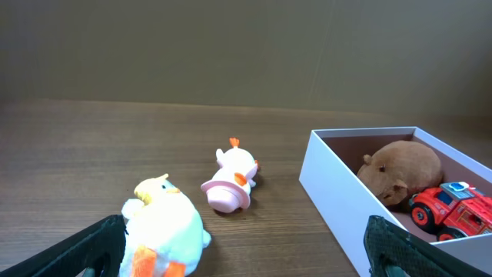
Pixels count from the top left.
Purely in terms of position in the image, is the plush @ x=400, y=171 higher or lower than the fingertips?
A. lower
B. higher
B

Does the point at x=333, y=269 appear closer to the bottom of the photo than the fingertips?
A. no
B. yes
B

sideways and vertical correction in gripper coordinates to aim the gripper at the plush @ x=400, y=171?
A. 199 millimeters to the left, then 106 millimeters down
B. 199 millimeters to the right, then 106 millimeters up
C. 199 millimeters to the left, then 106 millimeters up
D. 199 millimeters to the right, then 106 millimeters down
D

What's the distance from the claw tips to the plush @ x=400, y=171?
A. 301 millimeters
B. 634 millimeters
A

